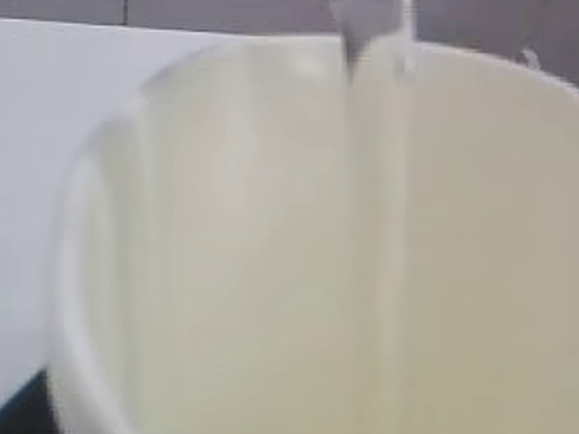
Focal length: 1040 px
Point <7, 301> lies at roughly 33.9 centimeters from the camera.
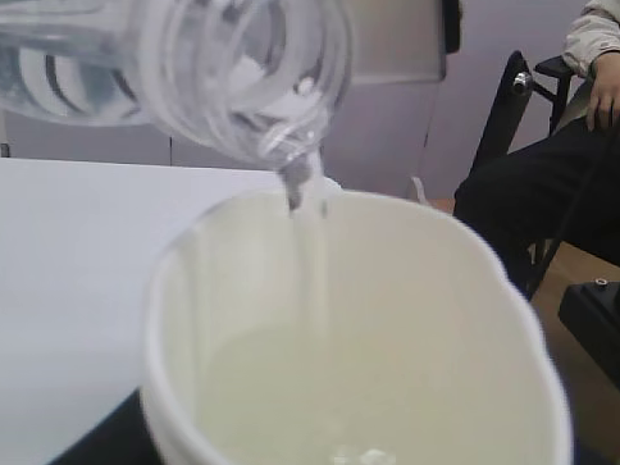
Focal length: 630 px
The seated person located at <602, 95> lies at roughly 117.3 centimeters from the camera.
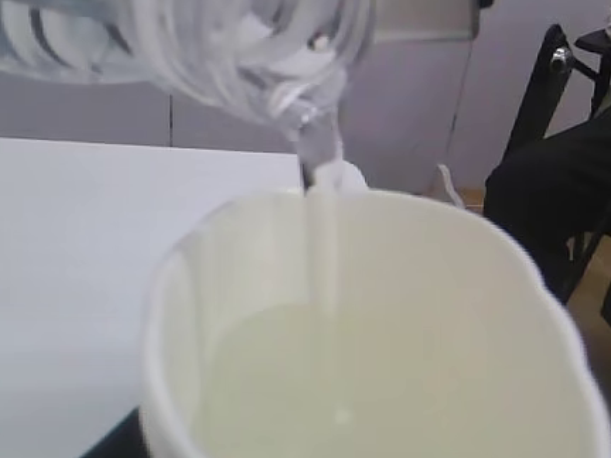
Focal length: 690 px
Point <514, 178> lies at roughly 106.8 centimeters from the camera.
